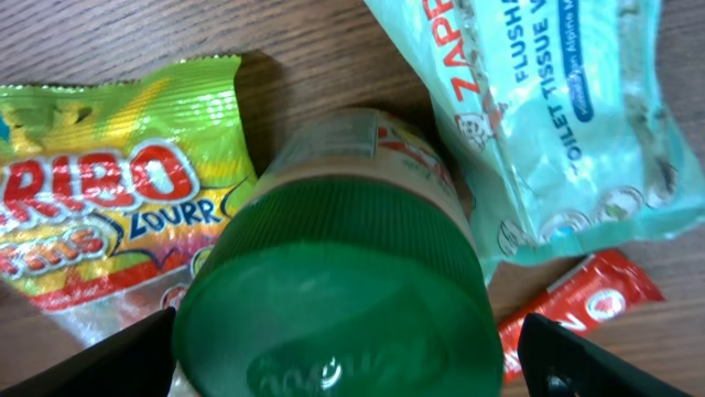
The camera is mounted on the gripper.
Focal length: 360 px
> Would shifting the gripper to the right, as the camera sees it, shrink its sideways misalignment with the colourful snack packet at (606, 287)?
yes
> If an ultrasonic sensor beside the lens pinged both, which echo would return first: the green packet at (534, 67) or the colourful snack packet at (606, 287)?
the green packet
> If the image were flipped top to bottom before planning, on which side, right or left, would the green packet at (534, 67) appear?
right
